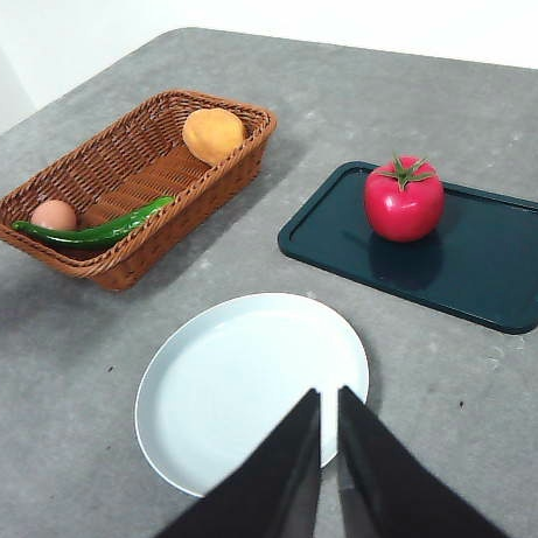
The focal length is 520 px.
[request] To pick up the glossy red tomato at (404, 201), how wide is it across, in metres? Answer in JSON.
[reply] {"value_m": 0.075}
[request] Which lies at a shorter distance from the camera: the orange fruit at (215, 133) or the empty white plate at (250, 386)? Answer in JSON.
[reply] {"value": "empty white plate"}
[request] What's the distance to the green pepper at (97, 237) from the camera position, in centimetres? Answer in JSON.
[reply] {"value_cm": 52.8}
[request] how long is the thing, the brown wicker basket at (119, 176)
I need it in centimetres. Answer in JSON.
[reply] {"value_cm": 28.6}
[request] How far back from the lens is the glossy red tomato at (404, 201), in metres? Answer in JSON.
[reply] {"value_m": 0.466}
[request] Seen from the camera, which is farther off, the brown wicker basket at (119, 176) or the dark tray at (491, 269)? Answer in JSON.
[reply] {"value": "brown wicker basket"}
